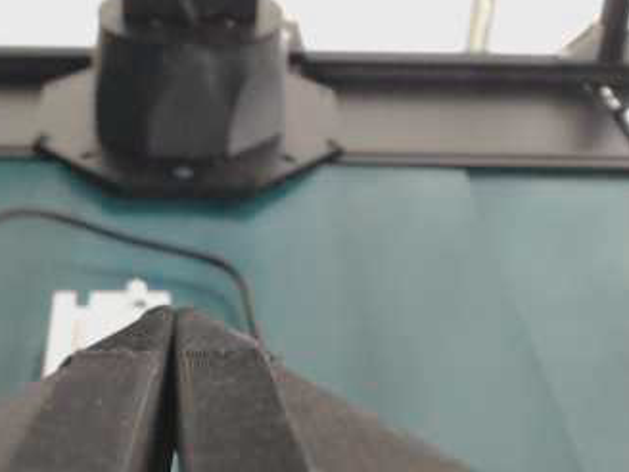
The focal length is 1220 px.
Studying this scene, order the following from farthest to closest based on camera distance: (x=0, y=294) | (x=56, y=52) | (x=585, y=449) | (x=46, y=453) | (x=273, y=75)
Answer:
(x=56, y=52) > (x=273, y=75) > (x=0, y=294) > (x=585, y=449) > (x=46, y=453)

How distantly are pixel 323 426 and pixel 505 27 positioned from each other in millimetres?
1139

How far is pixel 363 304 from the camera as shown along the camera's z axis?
0.688 meters

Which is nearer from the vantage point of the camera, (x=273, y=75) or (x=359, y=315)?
(x=359, y=315)

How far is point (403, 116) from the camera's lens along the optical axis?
895mm

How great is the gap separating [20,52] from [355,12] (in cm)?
39.1

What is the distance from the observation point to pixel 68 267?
0.701 m

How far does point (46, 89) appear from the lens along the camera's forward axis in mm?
863

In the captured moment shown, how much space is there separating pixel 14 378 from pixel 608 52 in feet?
1.902

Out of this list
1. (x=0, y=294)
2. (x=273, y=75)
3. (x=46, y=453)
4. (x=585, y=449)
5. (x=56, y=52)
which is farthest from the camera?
(x=56, y=52)

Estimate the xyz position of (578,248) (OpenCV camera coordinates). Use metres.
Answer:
(0.160, 0.008, 0.762)

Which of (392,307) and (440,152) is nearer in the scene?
(392,307)

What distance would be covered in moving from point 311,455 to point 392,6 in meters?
1.127

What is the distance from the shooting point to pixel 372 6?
3.905ft

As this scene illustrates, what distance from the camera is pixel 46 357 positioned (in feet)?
1.974

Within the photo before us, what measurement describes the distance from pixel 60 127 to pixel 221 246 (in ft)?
0.531

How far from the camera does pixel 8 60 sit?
0.909 metres

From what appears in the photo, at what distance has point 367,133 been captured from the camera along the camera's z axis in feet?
2.833

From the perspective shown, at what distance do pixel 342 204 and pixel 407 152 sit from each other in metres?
0.079

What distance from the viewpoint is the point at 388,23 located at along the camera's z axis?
1.199 meters

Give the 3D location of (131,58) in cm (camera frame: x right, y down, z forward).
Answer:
(-11.0, -10.7, 73.5)

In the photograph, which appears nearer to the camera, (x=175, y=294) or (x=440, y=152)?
(x=175, y=294)

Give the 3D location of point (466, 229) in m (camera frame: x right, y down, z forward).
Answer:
(0.094, -0.004, 0.772)
